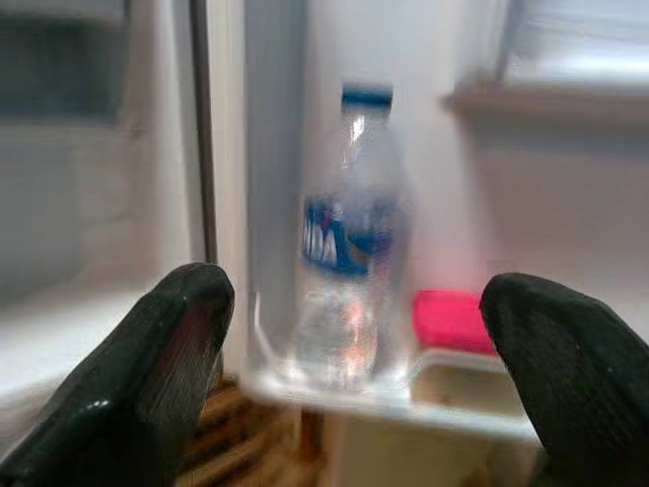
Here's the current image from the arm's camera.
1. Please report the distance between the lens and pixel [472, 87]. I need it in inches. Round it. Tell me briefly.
Looking through the camera, pixel [472, 87] is about 9 inches away.
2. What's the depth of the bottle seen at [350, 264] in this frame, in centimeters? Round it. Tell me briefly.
The distance from the camera to the bottle seen at [350, 264] is 25 centimeters.
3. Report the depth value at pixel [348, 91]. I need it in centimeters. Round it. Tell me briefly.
The camera sees pixel [348, 91] at a depth of 22 centimeters.
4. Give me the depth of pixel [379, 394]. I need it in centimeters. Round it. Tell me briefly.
In this image, the depth of pixel [379, 394] is roughly 28 centimeters.
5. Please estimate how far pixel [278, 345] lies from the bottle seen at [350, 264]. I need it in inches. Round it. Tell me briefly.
The distance from pixel [278, 345] to the bottle seen at [350, 264] is 3 inches.
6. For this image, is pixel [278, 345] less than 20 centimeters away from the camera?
Nope.
